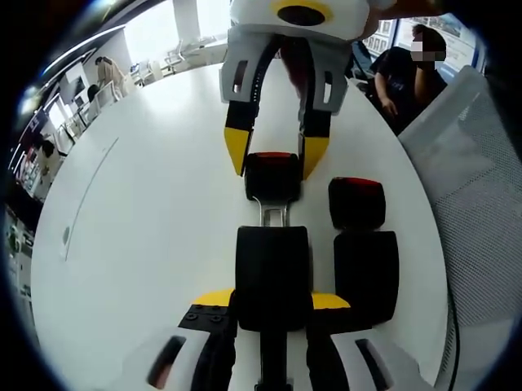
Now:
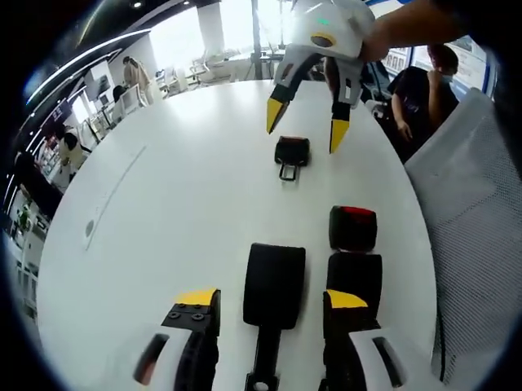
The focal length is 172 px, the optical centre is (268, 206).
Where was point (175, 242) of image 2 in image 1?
[150, 237]
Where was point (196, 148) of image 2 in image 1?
[169, 131]
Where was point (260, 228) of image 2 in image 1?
[247, 210]
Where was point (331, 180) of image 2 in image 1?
hidden
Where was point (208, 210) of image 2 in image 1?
[184, 196]
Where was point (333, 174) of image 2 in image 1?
hidden
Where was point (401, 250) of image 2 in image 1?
[407, 225]
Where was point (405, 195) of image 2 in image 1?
[403, 167]
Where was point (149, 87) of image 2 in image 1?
[124, 83]
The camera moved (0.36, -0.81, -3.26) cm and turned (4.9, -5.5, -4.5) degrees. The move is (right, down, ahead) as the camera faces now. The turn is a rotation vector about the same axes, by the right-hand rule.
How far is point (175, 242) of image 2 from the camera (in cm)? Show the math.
Same point in image 1: (150, 237)
Lens distortion: too large to triangulate
Depth by eye ≈ 18.7 cm
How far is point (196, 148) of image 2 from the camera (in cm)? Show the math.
Same point in image 1: (169, 131)
Lens distortion: too large to triangulate
Depth by eye ≈ 29.0 cm
